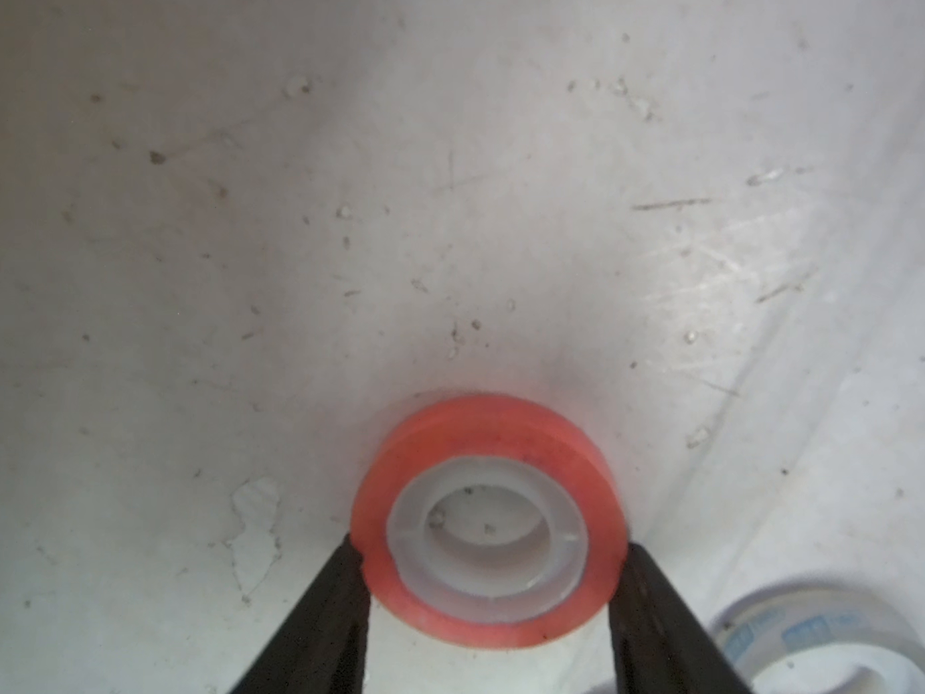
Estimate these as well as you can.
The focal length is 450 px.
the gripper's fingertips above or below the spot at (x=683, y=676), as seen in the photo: above
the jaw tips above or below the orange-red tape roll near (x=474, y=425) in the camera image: below
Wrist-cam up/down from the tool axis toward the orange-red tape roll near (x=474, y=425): up
